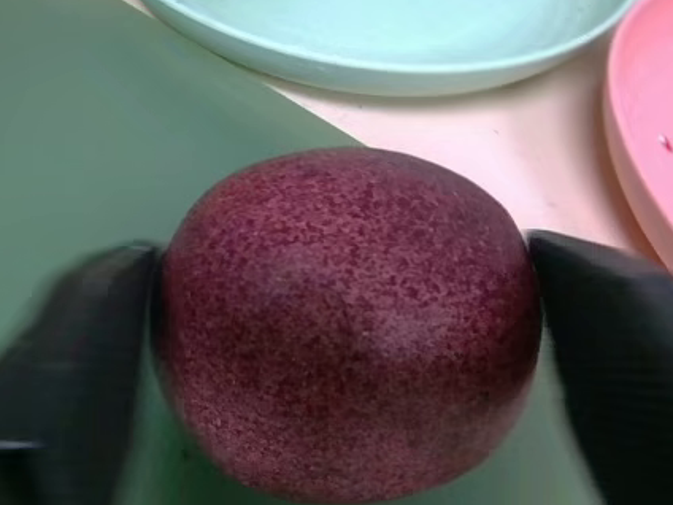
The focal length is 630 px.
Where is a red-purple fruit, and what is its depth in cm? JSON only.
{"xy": [346, 316], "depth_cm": 7.9}
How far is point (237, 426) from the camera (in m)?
0.085
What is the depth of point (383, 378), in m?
0.079
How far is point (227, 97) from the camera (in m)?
0.188
